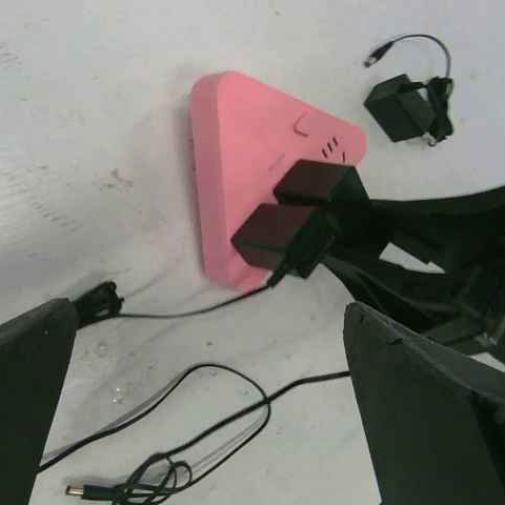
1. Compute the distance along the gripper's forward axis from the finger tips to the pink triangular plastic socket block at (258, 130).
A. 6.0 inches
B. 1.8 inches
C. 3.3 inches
A
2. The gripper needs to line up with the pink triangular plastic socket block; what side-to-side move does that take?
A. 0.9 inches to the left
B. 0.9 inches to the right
B
